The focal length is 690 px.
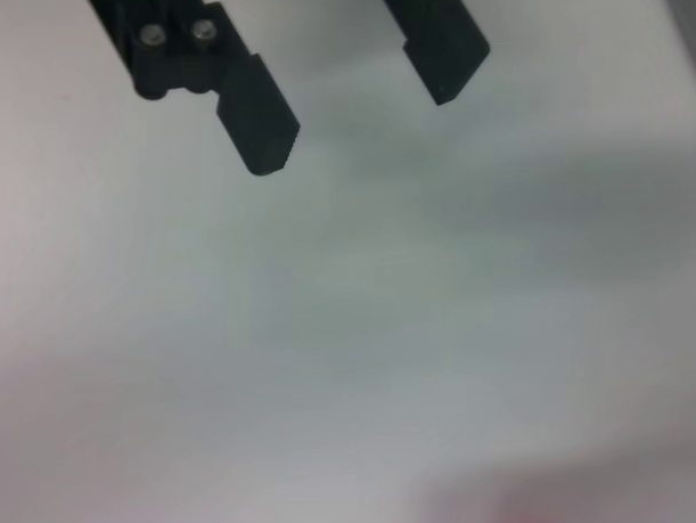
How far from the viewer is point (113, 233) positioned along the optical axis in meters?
0.279

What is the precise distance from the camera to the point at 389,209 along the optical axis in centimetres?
27.5

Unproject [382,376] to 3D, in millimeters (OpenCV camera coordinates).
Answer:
(12, 40, 241)

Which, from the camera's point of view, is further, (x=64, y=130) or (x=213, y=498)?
(x=64, y=130)

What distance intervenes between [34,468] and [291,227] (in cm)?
12.3

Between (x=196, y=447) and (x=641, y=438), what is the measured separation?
0.147 m

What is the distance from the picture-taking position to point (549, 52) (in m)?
0.306

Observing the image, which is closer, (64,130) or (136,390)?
(136,390)

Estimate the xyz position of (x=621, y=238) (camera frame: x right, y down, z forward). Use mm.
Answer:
(103, -9, 262)

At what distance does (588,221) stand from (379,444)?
0.118 metres

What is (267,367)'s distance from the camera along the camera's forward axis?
0.246 m

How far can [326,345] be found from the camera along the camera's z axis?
0.815 ft

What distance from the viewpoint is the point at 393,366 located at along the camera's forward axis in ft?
0.797

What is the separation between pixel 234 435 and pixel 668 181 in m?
0.191

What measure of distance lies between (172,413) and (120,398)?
0.020 meters

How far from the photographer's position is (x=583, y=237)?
0.862 feet

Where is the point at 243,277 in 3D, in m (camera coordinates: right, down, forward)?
(-0.040, 0.006, 0.265)

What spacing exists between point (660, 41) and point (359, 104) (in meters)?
0.135

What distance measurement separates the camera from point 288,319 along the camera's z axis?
0.255 metres

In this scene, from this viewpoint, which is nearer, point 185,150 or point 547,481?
point 547,481

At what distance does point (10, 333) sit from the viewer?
261 mm
